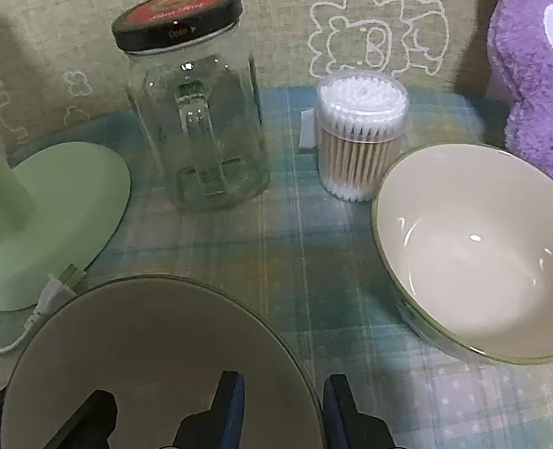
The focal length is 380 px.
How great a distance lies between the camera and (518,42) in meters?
0.211

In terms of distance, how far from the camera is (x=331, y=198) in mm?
265

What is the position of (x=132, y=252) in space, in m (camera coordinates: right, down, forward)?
(-0.100, 0.017, 0.252)

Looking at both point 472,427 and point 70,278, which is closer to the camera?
point 472,427

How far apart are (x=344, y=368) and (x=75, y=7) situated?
34.6cm

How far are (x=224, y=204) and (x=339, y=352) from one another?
0.127 meters

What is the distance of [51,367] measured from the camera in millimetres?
127

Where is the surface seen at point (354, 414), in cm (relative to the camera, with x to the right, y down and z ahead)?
(2.1, 4.9, 9.0)

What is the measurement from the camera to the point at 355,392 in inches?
7.07

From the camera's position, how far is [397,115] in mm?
211

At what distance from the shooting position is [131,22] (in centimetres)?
17.1

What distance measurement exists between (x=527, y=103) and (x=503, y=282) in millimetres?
142

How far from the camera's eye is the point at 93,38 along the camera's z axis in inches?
11.18

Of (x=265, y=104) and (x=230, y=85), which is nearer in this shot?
(x=230, y=85)

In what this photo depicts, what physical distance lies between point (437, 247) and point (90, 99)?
333 mm

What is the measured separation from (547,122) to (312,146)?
176 mm

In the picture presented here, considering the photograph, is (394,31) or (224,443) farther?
(394,31)

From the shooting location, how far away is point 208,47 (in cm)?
17.9

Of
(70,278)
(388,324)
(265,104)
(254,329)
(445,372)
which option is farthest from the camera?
(265,104)

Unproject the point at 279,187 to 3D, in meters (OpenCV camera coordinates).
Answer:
(0.002, -0.027, 0.276)

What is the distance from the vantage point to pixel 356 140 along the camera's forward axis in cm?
21.9

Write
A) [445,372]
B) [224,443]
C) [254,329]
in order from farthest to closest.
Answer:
[445,372] → [254,329] → [224,443]

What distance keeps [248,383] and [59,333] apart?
0.258 ft
